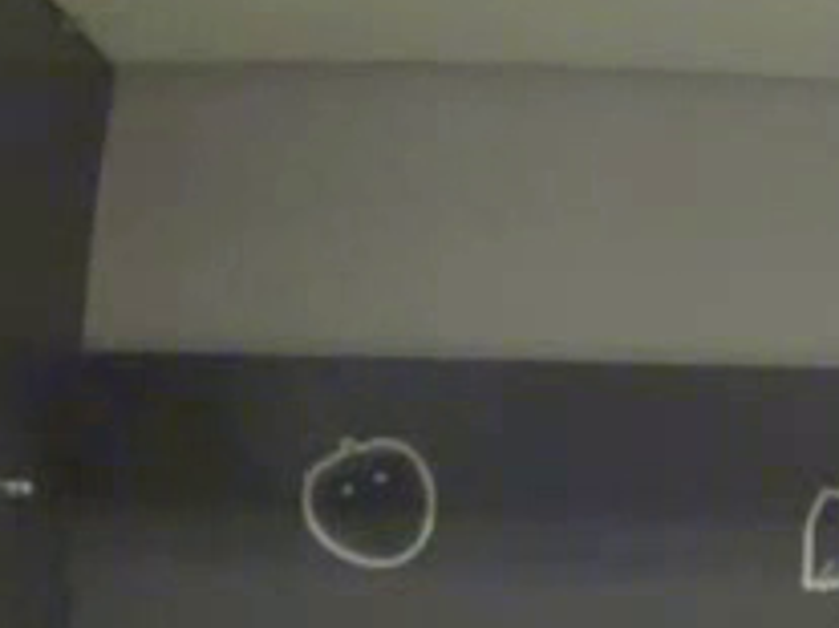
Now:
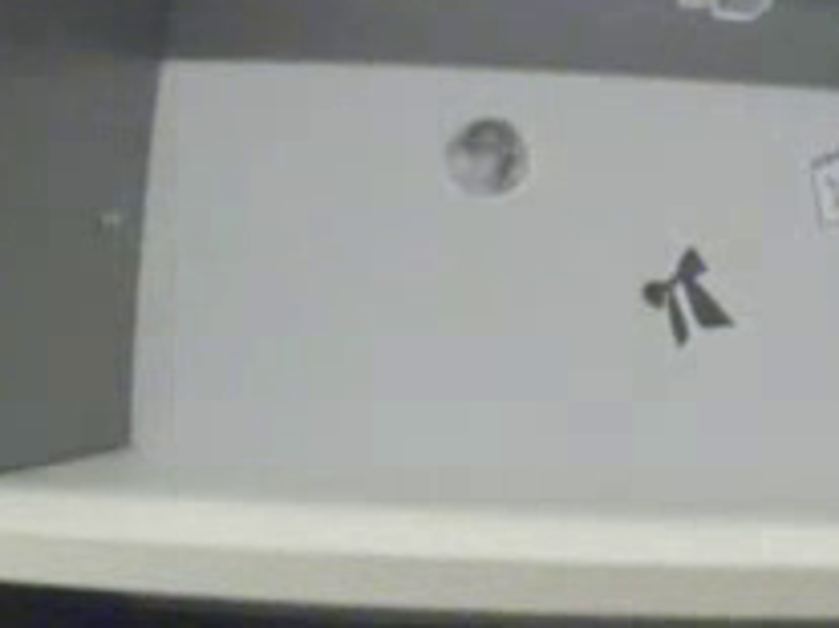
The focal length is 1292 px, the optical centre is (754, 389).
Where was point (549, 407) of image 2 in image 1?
out of view
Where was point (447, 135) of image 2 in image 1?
out of view
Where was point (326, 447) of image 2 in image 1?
out of view
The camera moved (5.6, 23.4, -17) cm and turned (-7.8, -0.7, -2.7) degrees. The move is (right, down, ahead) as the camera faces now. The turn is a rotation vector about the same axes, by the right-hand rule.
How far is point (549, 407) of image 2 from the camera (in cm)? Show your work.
Match in image 1: out of view, so can't triangulate
Depth ≈ 62.4 cm
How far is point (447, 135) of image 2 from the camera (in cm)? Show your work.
Match in image 1: out of view, so can't triangulate
Depth ≈ 60.9 cm
